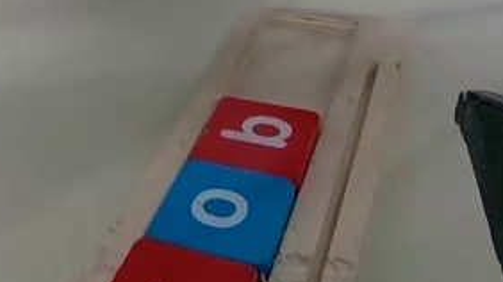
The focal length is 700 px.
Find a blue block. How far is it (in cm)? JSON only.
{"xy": [222, 211], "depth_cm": 18.6}
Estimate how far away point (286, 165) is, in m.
0.20
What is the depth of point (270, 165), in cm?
20.3
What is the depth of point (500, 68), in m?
0.27
